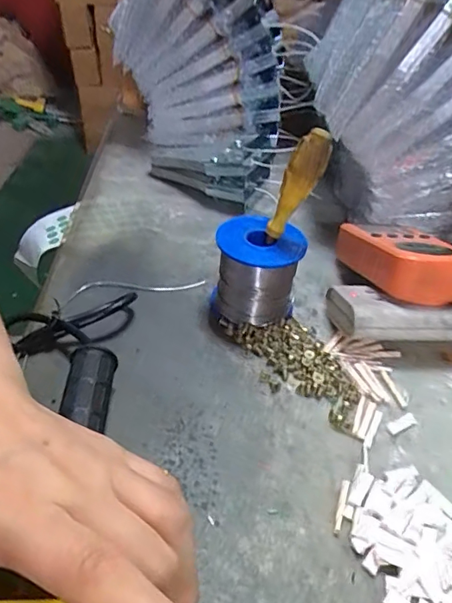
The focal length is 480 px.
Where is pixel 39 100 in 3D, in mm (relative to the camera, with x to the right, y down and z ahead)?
(-1005, -1080, 2600)

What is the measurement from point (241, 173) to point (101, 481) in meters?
0.367

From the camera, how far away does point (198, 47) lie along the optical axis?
1.771 ft

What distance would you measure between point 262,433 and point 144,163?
0.384 m

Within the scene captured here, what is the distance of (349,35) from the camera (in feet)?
1.501

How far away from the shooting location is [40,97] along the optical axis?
2596mm

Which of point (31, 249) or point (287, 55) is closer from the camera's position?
point (31, 249)

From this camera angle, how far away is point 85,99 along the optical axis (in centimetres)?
222.2

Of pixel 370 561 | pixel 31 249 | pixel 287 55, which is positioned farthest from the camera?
pixel 287 55

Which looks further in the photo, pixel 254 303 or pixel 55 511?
pixel 254 303

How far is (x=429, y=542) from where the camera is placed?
24.6 cm

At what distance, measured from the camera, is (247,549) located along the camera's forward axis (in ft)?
0.791

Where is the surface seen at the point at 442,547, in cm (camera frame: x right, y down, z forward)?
(11.0, 12.5, 24.5)

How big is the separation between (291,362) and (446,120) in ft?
0.839

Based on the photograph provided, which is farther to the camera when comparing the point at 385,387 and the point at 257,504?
the point at 385,387

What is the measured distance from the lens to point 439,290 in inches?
13.00

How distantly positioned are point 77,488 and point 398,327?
245 millimetres

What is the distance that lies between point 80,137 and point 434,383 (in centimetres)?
251.4

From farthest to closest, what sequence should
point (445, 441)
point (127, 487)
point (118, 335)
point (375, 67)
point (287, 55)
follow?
point (287, 55) > point (375, 67) > point (118, 335) > point (445, 441) > point (127, 487)

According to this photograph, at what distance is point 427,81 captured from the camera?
39.7cm

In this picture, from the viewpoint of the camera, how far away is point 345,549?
24.6cm

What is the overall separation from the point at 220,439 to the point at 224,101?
43.5 centimetres

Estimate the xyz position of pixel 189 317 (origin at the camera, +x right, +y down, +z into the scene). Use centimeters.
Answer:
(-2.8, 1.2, 37.4)
